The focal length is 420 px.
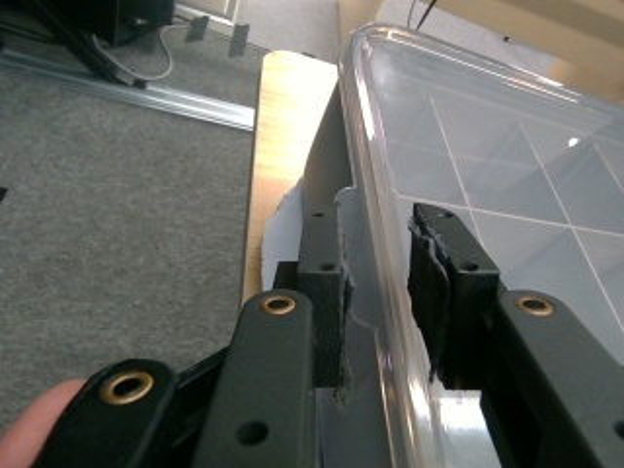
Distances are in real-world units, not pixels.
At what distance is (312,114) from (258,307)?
10.21 inches

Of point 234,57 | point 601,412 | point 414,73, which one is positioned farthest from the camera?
point 234,57

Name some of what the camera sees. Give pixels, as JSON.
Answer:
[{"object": "clear lid", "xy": [548, 176]}]

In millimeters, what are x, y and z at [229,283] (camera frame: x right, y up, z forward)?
(-179, -109, 935)

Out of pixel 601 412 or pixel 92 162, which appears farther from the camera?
pixel 92 162

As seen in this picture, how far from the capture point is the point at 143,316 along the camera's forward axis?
838 mm

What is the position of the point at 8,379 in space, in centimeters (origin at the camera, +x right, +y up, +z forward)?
(-49.6, -23.9, 71.8)

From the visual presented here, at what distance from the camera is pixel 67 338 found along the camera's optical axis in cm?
77.8

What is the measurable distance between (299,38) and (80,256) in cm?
115.4

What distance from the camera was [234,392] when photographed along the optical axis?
2.14 inches

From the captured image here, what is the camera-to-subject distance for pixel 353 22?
158.1 centimetres

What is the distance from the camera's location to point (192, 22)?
1.401 m

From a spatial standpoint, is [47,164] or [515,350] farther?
[47,164]

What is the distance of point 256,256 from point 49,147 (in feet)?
3.176

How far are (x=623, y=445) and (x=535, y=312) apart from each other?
0.025 metres

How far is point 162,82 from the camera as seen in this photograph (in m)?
1.220

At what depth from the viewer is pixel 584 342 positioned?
0.060 m

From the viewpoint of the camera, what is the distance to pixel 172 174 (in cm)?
105.3
